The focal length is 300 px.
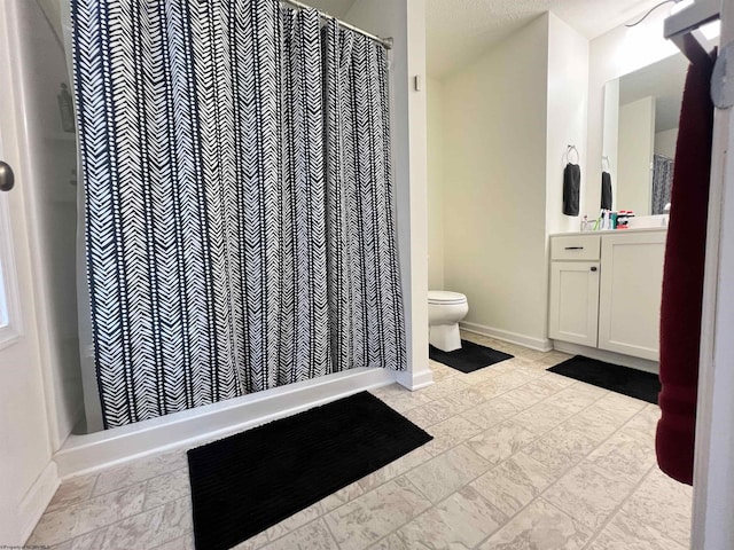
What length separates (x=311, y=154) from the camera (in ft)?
4.70

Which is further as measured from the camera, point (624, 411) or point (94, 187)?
point (624, 411)

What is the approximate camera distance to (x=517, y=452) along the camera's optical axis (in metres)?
1.11

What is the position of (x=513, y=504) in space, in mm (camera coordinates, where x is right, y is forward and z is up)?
(433, 890, -681)

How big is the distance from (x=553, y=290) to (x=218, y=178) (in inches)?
85.7

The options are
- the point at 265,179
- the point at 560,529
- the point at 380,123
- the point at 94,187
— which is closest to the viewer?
the point at 560,529

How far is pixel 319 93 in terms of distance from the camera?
4.74ft

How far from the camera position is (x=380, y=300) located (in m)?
1.63

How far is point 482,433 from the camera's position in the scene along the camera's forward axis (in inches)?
48.1

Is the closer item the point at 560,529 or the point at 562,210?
the point at 560,529

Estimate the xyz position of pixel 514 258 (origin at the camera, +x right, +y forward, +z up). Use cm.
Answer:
(113, 231, 13)

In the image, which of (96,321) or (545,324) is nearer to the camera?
(96,321)

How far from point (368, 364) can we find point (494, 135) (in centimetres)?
201

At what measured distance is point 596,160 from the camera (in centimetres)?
226

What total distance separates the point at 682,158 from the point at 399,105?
140 centimetres

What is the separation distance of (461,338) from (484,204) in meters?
1.13

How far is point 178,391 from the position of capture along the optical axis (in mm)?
1193

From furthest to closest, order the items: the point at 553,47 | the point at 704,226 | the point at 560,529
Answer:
the point at 553,47 → the point at 560,529 → the point at 704,226

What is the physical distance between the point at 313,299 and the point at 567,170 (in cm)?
202

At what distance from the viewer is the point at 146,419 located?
1.16 m

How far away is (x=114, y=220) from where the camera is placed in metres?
1.05

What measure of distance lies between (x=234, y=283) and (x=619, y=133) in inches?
108

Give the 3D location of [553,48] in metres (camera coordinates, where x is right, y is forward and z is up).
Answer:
(1.26, 2.03, 1.53)
